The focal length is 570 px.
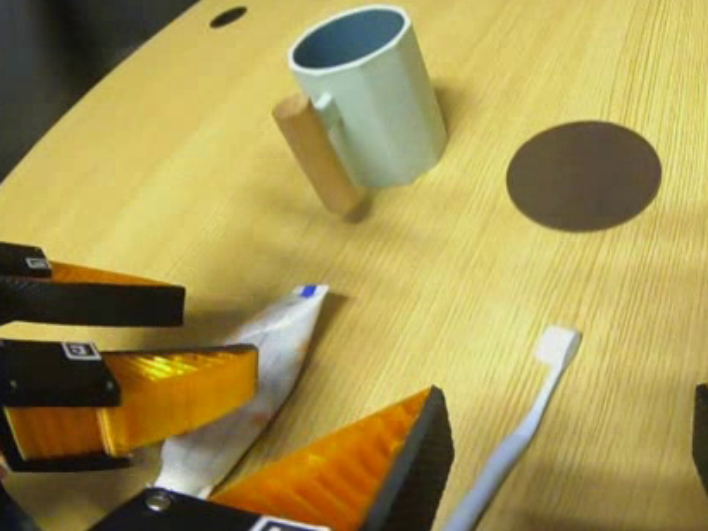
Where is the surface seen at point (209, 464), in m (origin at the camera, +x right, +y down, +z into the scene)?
(-0.079, 0.111, 0.251)

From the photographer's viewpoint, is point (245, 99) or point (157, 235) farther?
point (245, 99)

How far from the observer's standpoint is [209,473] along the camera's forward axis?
25.0cm

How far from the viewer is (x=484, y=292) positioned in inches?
10.30

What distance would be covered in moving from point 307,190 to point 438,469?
25.2 centimetres

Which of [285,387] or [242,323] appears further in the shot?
[242,323]

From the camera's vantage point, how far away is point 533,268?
25.9 cm

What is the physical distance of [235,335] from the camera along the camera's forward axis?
11.67 inches

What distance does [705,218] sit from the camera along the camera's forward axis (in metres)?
0.232

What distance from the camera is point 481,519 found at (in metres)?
0.200

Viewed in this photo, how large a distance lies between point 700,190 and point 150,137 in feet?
1.507

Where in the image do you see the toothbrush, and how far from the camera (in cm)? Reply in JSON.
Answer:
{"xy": [496, 464], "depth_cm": 20.9}

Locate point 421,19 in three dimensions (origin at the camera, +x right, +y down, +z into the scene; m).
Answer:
(0.050, -0.249, 0.454)

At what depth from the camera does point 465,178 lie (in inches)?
12.26

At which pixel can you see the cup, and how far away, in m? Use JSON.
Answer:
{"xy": [371, 97], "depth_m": 0.278}

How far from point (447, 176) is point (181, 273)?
0.618 ft

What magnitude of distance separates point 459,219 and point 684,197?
0.402 feet

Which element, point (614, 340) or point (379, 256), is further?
point (379, 256)

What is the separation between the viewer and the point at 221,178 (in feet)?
1.325
